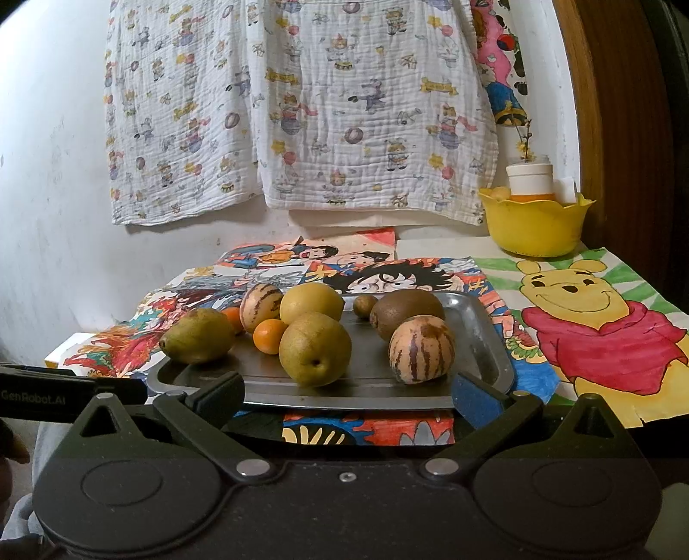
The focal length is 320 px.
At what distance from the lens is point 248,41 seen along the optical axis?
489 mm

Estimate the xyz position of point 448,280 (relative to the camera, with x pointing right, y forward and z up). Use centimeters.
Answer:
(13.6, 42.4, 2.2)

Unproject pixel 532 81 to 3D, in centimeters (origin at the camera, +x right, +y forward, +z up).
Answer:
(37.3, 46.4, 43.6)

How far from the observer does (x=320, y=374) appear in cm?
21.2

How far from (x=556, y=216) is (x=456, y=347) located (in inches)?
11.49

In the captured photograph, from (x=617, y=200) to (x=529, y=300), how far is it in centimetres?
32.1

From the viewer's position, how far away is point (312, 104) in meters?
0.548

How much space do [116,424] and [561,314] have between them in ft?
1.227

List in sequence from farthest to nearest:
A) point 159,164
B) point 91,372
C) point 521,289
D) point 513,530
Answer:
point 159,164
point 521,289
point 91,372
point 513,530

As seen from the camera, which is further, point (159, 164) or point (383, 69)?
point (159, 164)

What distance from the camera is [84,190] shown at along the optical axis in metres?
0.733

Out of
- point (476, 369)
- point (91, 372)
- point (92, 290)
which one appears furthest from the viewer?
point (92, 290)

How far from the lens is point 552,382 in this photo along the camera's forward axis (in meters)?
0.177

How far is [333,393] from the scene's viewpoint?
234 millimetres

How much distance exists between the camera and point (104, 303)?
897 mm

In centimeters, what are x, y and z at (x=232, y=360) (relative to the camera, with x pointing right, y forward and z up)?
(-11.1, 29.1, -6.1)

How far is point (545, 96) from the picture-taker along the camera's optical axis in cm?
47.1

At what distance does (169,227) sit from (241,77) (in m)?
0.422

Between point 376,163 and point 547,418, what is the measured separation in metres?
0.582

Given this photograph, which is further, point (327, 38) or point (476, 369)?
point (327, 38)

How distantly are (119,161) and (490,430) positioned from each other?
978mm

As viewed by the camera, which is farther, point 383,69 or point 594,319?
point 383,69

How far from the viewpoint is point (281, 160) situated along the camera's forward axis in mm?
566
